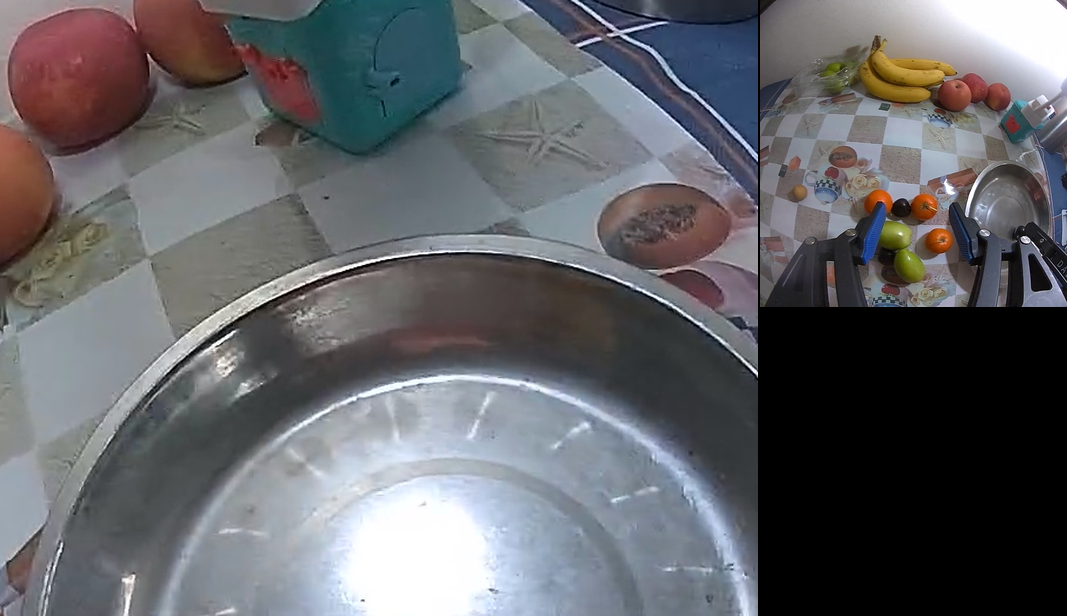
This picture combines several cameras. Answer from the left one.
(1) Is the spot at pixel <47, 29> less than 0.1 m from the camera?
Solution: No
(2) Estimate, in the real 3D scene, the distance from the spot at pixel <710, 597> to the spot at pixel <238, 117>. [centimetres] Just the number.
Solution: 29.2
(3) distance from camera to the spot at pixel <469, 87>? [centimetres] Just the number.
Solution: 32.6
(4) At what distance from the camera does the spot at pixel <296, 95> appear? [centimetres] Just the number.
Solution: 29.9
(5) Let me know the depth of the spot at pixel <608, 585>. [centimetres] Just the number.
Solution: 18.8
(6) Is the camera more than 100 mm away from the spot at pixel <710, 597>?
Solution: Yes
